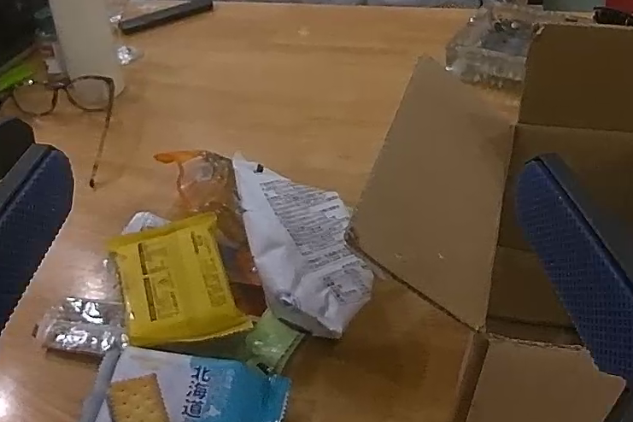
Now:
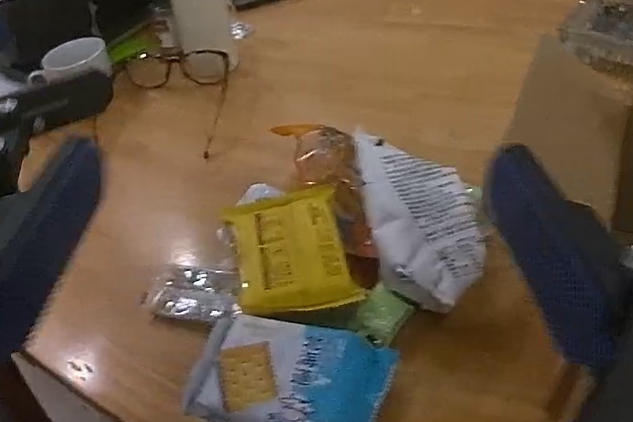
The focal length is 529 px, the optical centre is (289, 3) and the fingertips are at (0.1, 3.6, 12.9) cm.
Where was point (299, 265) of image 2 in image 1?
[184, 295]
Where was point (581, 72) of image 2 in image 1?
[462, 92]
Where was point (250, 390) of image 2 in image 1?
out of view
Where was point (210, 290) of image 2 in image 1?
[99, 321]
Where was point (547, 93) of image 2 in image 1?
[423, 116]
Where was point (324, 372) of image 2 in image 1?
[214, 403]
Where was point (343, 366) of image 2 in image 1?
[233, 397]
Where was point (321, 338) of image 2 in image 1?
[208, 369]
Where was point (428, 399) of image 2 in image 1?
out of view
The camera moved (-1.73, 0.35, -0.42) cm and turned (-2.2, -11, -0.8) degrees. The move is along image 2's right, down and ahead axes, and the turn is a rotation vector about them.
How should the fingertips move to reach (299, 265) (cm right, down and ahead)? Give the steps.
Match in image 1: (184, 295)
Lens distortion: too large to triangulate
Depth ≈ 30.0 cm
Right of the camera ≈ 0.6 cm
Down from the camera ≈ 16.3 cm
From the fingertips = (right, down, depth) - fingertips = (0.6, 16.3, 30.0) - (0.1, 3.6, 12.9) = (0.5, 12.7, 17.1) cm
Would closing now pinch that exact spot? no
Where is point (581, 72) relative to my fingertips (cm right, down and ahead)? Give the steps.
Match in image 1: (462, 92)
Lens distortion: too large to triangulate
Depth ≈ 27.1 cm
Right of the camera ≈ 17.0 cm
Down from the camera ≈ 4.0 cm
From the fingertips = (right, down, depth) - fingertips = (17.0, 4.0, 27.1) - (0.1, 3.6, 12.9) = (16.9, 0.4, 14.2) cm
Would closing now pinch that exact spot? no
